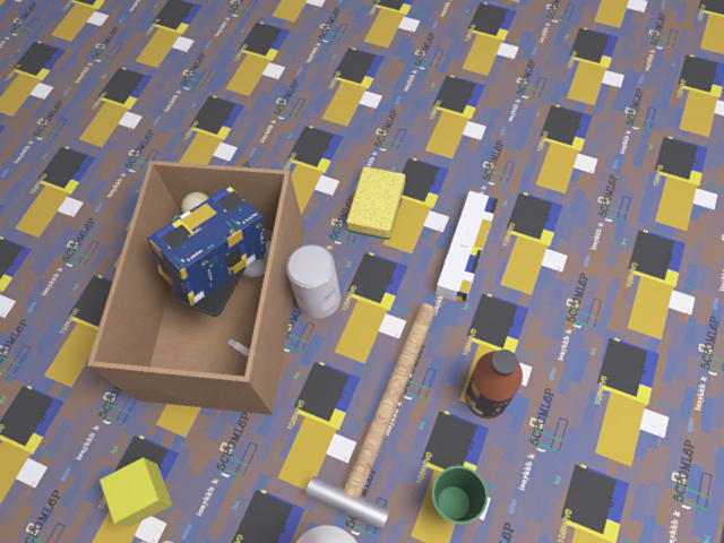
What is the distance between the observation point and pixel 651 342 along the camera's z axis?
0.94 meters

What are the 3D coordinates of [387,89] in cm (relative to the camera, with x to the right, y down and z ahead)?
(4.6, -32.6, 116.6)

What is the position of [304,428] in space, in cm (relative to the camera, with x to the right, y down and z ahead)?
(-8.0, 22.0, 91.1)

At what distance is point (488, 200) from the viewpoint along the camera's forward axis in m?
1.01

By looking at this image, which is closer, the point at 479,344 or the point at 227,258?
the point at 227,258

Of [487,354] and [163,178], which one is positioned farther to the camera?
[163,178]

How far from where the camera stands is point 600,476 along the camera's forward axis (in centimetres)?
86.6

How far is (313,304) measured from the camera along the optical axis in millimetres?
928

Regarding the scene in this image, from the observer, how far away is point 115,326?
83.9 centimetres

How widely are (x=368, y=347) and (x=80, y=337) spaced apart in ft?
1.43

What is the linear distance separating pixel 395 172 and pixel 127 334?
1.567 ft

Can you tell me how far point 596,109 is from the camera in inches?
44.35

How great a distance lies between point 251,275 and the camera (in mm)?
981

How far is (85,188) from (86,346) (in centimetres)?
28.9

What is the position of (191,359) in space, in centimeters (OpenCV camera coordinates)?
(-25.2, 13.0, 96.0)

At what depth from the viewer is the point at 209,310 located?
85.4 centimetres

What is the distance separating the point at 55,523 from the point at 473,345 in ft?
2.04

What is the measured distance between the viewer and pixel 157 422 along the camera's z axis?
3.033 ft

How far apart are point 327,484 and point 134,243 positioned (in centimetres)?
41.1

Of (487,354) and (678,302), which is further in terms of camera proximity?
(678,302)

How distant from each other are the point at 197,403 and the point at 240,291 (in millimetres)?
186
